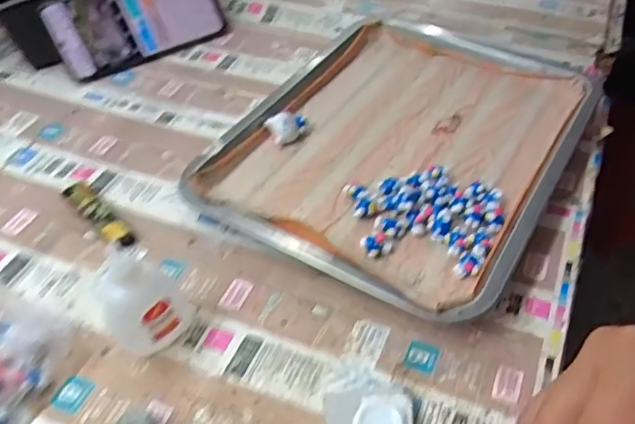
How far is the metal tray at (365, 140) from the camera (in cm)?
49.5
